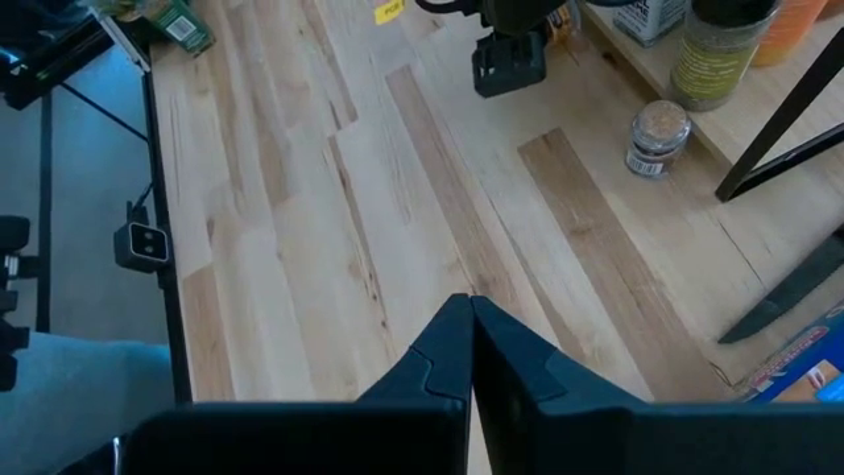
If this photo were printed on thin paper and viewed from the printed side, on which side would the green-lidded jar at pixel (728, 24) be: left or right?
right

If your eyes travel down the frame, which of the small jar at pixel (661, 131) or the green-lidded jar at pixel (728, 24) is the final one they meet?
the small jar

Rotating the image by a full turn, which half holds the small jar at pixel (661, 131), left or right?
right

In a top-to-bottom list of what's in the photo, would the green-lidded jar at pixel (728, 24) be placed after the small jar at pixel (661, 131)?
no

